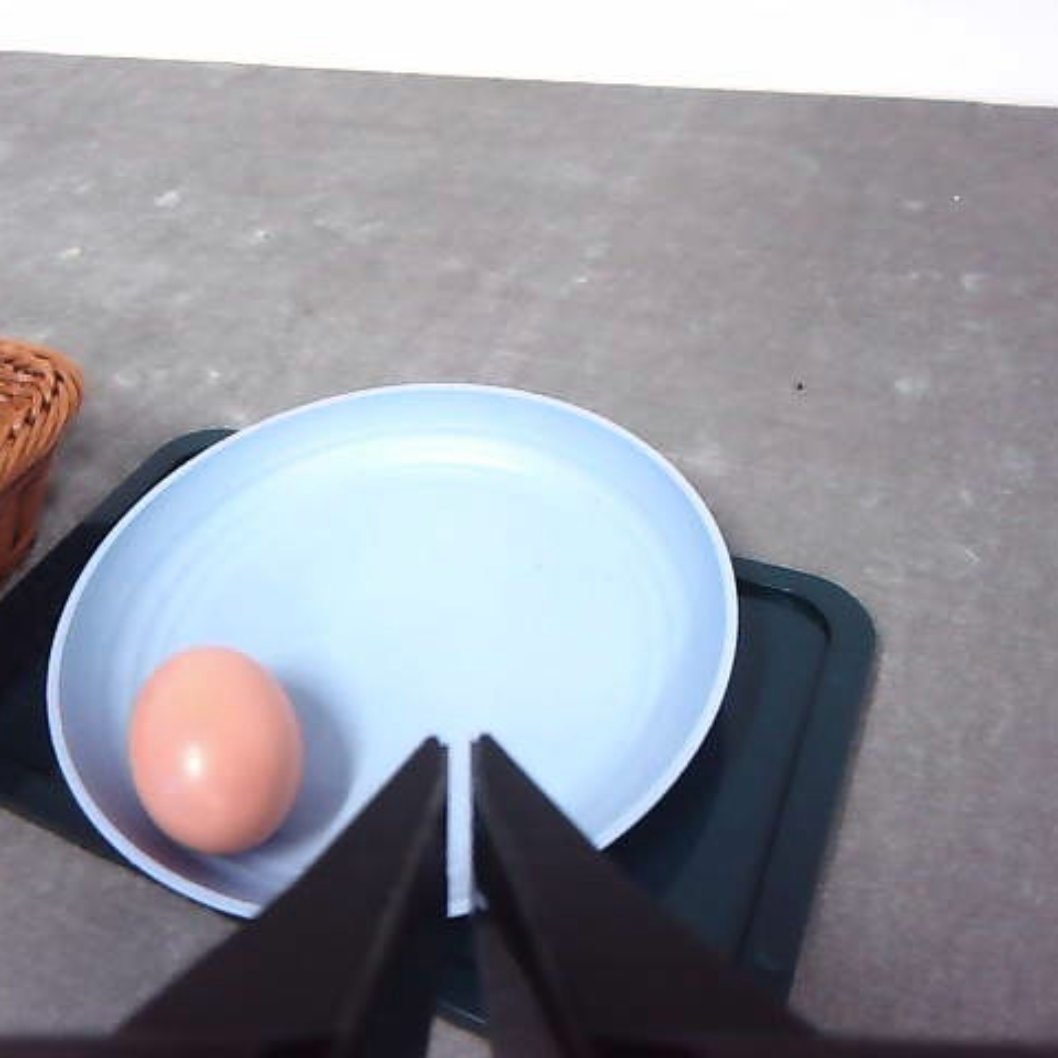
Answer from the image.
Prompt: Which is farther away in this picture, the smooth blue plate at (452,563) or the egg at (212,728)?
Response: The smooth blue plate, by depth.

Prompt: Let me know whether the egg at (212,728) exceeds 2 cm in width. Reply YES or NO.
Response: YES

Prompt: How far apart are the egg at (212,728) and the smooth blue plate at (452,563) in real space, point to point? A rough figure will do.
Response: My estimate is 11 cm.

